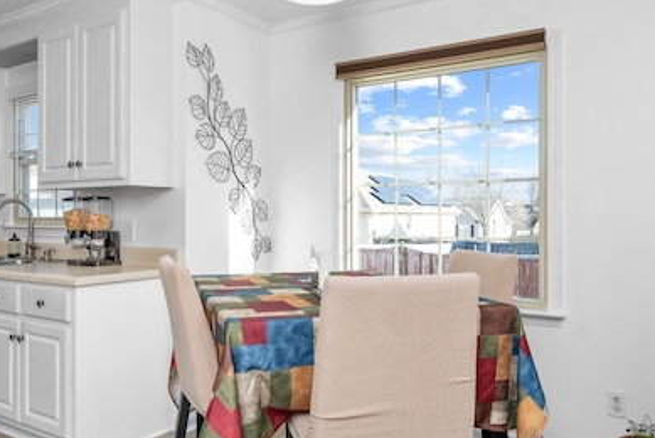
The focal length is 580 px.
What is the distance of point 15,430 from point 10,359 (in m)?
0.41

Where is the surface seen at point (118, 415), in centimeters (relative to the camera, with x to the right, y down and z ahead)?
(-106, 100, 297)

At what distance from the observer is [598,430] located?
2.80 meters

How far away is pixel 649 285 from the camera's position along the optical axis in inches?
105

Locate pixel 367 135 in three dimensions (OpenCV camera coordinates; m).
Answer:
(0.26, -0.53, 3.62)

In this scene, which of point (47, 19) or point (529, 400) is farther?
point (47, 19)

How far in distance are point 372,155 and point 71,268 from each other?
1897mm

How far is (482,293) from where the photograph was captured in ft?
8.15

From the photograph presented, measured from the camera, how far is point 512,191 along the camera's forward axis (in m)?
3.10

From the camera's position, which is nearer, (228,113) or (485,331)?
(485,331)

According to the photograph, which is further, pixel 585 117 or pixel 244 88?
pixel 244 88

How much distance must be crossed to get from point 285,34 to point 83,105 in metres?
1.40

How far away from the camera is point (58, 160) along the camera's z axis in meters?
3.39

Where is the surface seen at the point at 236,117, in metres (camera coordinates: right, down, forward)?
(-0.58, -0.65, 3.66)

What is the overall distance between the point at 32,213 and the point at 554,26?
11.9ft

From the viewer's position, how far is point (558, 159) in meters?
2.88

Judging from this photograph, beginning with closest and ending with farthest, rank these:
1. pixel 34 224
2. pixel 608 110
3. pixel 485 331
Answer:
pixel 485 331, pixel 608 110, pixel 34 224

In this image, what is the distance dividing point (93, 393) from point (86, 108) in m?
1.54

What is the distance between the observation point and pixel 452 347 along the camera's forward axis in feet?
5.15

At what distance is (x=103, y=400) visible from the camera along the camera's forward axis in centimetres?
290

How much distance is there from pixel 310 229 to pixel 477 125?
125 cm

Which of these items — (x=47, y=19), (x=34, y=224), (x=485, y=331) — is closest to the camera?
(x=485, y=331)

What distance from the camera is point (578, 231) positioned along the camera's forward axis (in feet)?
9.33
